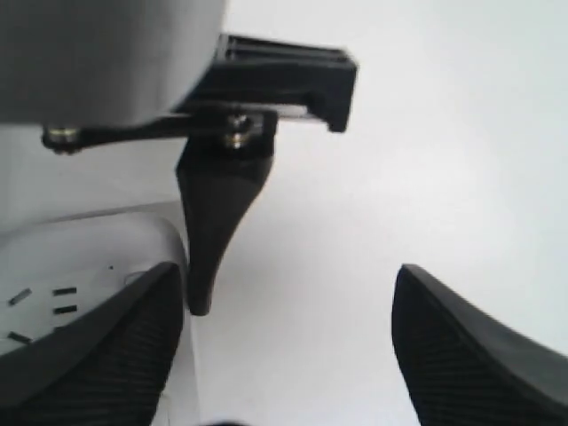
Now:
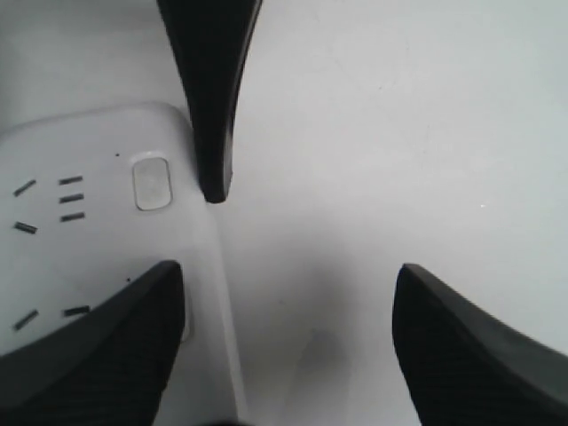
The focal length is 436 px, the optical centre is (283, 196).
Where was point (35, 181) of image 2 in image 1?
[29, 290]
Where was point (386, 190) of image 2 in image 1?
[348, 296]
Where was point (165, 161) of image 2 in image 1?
hidden
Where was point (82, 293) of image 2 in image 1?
hidden
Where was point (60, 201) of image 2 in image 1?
[54, 312]
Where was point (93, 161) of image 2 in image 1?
[87, 272]
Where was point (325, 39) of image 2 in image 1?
[302, 148]
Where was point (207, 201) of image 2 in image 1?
[191, 313]
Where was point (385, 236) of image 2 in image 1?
[345, 340]
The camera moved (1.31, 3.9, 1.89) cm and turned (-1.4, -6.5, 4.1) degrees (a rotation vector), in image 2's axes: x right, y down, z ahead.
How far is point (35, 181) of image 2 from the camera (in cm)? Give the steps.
Match in image 1: (29, 290)
Lens distortion: small
With the camera's turn undone = (29, 290) rotated by (1.4, 6.5, -4.1) degrees = (99, 289)
Disparity in y = 289 - 181 = 108 px
Pixels from centre = 289 - 196 = 93 px
Depth = (focal length * move down - pixels from centre * move ahead) / disparity = (436 * 3.9 - 93 * 1.89) / 108 = (1700.4 - 175.77) / 108 = 1524.63 / 108 = 14.1 cm
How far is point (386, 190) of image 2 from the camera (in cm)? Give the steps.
Match in image 1: (348, 296)
Lens distortion: small
With the camera's turn undone = (348, 296) rotated by (1.4, 6.5, -4.1) degrees = (406, 280)
Disparity in y = 280 - 190 = 90 px
Pixels from centre = 280 - 196 = 84 px
Depth = (focal length * move down - pixels from centre * move ahead) / disparity = (436 * 3.9 - 84 * 1.89) / 90 = (1700.4 - 158.76) / 90 = 1541.64 / 90 = 17.1 cm
